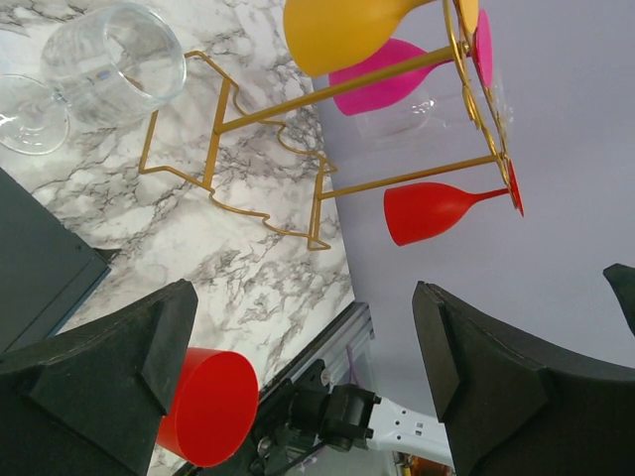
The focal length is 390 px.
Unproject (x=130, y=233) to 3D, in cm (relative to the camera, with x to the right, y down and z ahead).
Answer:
(-20.5, -1.0, 41.7)

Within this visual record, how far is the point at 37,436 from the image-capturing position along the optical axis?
69mm

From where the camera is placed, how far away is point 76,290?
328 mm

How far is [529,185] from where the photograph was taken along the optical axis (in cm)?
64.0

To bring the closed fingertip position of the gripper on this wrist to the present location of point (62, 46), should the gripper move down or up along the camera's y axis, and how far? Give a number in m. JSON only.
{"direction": "up", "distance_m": 0.141}

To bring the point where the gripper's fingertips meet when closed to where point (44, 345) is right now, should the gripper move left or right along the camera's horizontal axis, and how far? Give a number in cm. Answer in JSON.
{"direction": "left", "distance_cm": 5.5}

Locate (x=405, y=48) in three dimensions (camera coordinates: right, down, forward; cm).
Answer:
(9.3, -21.4, 42.3)

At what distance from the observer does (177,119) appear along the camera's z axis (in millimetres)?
476

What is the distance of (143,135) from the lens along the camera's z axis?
436mm

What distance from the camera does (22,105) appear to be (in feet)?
1.109

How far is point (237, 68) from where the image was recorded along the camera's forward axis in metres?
0.570

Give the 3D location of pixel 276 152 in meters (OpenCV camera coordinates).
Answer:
(-0.073, -0.149, 0.639)

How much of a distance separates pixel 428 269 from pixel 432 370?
0.664 metres

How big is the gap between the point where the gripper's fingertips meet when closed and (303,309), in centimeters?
54.2

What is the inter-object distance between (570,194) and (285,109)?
0.482 metres

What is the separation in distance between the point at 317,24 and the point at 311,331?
1.625 ft

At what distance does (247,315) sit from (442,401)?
1.534 ft

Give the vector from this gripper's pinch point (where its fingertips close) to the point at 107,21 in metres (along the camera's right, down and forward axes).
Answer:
(-0.117, -0.147, 0.073)

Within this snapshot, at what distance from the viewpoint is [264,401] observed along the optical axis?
0.584 m

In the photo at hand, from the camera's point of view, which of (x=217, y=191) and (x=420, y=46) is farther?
(x=420, y=46)

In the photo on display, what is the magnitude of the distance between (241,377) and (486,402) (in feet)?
0.895

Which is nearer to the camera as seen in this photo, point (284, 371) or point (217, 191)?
point (217, 191)

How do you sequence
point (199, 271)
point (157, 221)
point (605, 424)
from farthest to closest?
point (199, 271)
point (157, 221)
point (605, 424)

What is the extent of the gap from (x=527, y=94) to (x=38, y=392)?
0.705 meters

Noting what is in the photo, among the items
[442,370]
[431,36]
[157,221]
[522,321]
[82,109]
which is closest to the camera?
[442,370]

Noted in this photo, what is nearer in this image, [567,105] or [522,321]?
[567,105]

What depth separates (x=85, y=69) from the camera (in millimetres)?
231
